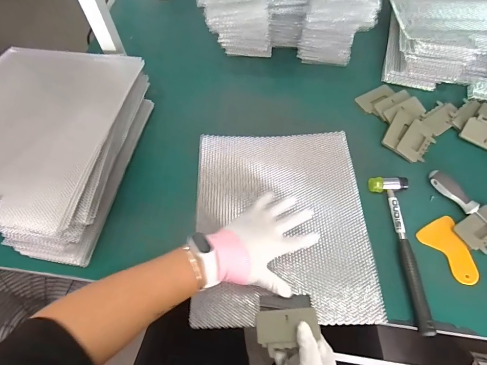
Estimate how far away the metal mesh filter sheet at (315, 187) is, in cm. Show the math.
Endpoints: (190, 306), (384, 306)
Actual span ~ 31.9 cm
Apparent span = 384 - 190 = 194 px
Focal length ~ 300 px
Distance = focal length * actual span / apparent span = 300 * 31.9 / 194 = 49.3 cm
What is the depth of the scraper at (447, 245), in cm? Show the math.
Endpoints: (431, 221), (471, 285)
Actual span ~ 12.0 cm
Apparent span = sqrt((471 - 431)**2 + (285 - 221)**2) = 75 px
Distance = focal length * actual span / apparent span = 300 * 12.0 / 75 = 48.0 cm
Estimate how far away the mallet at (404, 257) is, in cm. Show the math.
Endpoints: (393, 177), (423, 336)
Actual span ~ 24.9 cm
Apparent span = sqrt((423 - 393)**2 + (336 - 177)**2) = 162 px
Distance = focal length * actual span / apparent span = 300 * 24.9 / 162 = 46.1 cm
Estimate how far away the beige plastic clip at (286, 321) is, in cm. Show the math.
Endpoints: (255, 326), (319, 326)
Actual span ~ 9.0 cm
Apparent span = 319 - 255 = 64 px
Distance = focal length * actual span / apparent span = 300 * 9.0 / 64 = 42.2 cm
